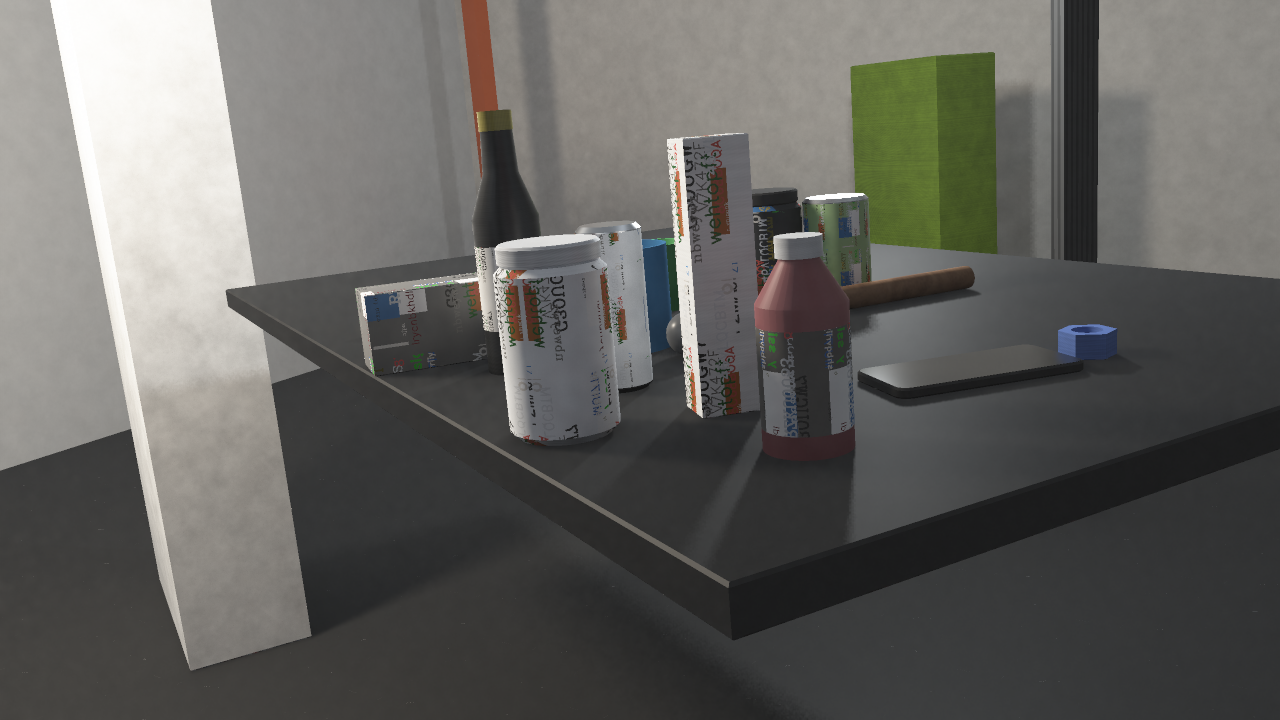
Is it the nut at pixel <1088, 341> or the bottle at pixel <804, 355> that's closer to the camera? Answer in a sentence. The bottle is the nearer one.
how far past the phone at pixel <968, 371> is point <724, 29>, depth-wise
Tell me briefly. by 3.77 metres
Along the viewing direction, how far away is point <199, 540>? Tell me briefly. About 1.94 metres from the camera.
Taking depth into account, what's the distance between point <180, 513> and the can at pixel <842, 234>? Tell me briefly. Approximately 1.31 metres.
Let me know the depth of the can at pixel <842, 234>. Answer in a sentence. Its depth is about 1.22 metres.
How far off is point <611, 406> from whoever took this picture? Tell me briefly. Depth: 0.76 metres.
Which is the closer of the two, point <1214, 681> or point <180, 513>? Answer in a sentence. Point <1214, 681> is the nearer one.
